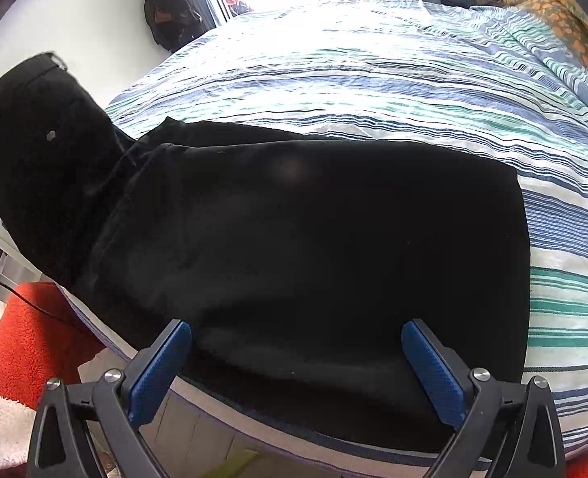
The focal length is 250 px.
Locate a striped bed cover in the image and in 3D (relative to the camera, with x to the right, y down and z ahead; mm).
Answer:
[412, 91], at (143, -180, 240)

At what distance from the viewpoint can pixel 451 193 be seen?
117mm

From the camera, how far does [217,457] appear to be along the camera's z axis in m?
0.447

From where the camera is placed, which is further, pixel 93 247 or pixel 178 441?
pixel 178 441

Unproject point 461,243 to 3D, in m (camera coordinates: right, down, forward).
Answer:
(0.088, 0.001, 0.110)

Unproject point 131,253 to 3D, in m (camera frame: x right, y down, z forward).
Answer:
(-0.131, 0.011, 0.171)

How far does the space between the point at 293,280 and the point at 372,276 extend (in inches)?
1.62

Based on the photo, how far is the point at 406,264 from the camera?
118mm

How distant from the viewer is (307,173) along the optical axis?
0.147m

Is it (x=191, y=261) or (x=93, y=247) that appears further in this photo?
(x=93, y=247)

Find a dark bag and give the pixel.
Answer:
(168, 11)

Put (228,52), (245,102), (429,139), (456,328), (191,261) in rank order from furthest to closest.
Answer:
(228,52) > (245,102) > (429,139) > (191,261) > (456,328)

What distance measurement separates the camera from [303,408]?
0.333 feet

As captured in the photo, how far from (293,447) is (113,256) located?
201 millimetres

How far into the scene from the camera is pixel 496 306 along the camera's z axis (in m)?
0.094

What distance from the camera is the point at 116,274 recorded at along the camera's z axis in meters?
0.167

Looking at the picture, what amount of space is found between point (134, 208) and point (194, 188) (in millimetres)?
68

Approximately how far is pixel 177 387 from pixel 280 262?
10.7cm

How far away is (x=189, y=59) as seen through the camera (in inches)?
27.09
